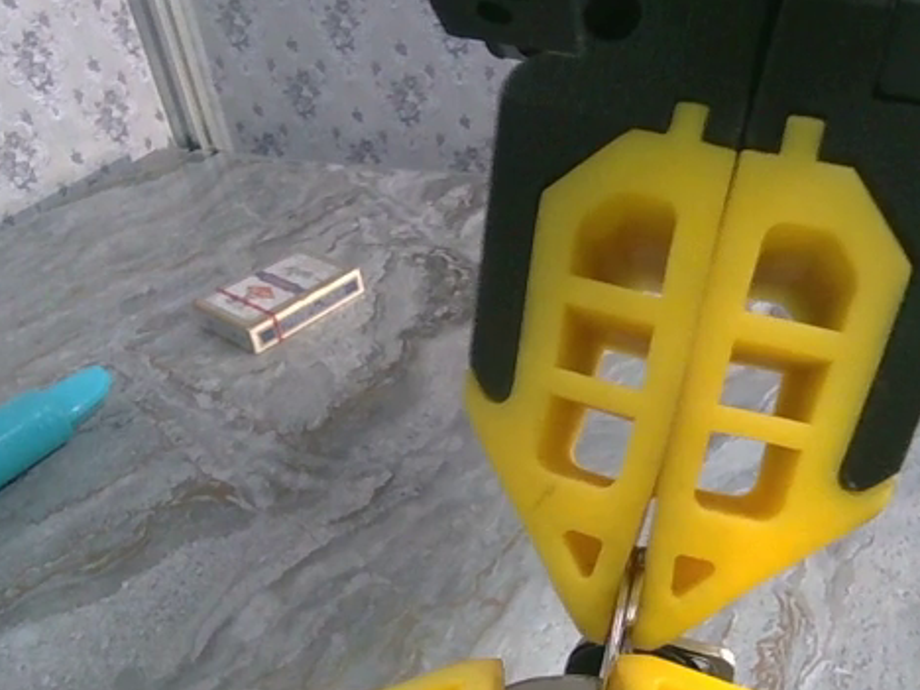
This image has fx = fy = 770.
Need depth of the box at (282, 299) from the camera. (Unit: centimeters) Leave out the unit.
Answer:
47.3
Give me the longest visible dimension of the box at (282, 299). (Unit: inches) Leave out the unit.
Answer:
3.4
